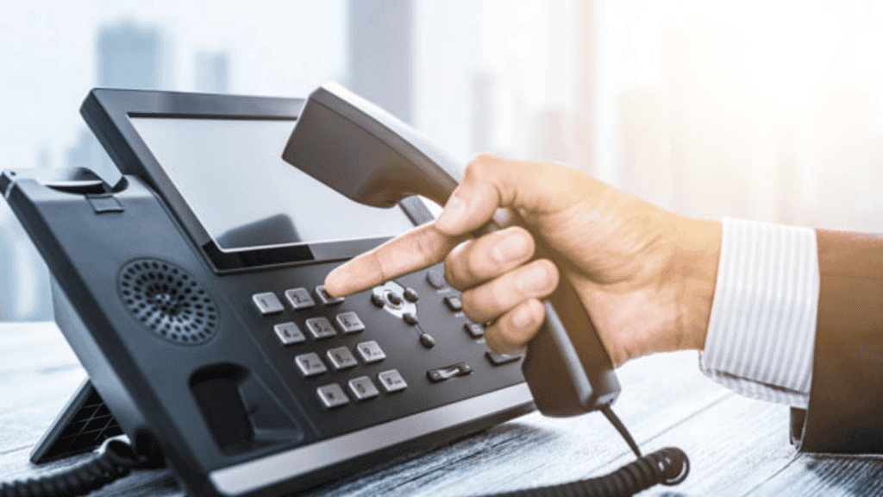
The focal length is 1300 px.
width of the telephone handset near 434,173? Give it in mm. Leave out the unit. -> 44
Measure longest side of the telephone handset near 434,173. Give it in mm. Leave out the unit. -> 208
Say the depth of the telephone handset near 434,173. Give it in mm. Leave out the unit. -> 624
